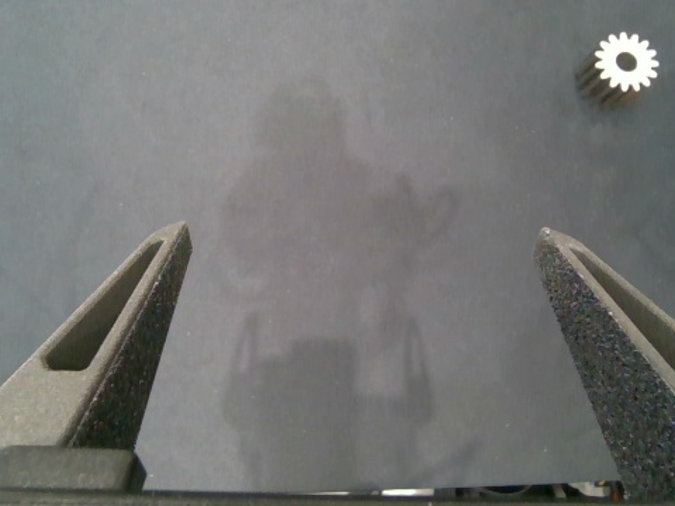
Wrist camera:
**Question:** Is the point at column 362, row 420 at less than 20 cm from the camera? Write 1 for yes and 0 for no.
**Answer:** 0

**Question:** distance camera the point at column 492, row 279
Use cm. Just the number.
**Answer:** 30.8

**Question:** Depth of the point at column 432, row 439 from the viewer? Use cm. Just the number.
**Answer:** 28.9

